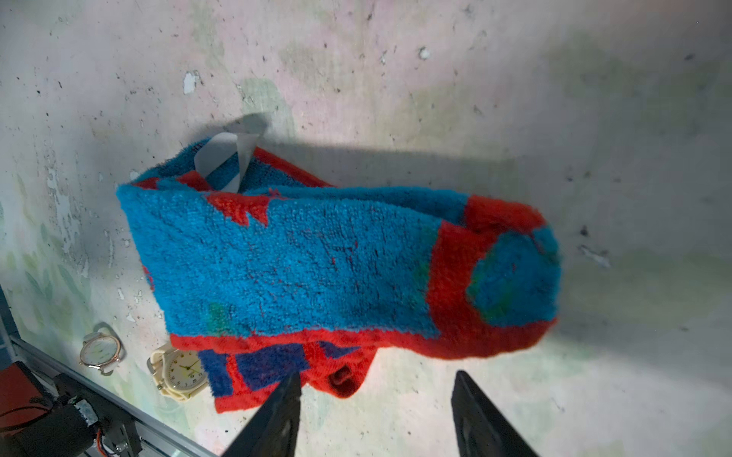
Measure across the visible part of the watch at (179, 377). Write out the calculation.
Real size ≈ 4.5 cm
Edge pixels: (165, 344), (189, 398)
Apparent size = √((189 − 165)² + (398 − 344)²) = 59 px
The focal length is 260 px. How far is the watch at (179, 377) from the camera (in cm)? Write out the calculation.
Depth = focal length × real size / apparent size = 260 × 4.5 / 59 = 19.8 cm
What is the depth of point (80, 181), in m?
0.24
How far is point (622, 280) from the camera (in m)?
0.10
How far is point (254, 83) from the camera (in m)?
0.14
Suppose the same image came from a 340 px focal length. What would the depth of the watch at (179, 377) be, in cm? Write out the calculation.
Depth = focal length × real size / apparent size = 340 × 4.5 / 59 = 25.9 cm
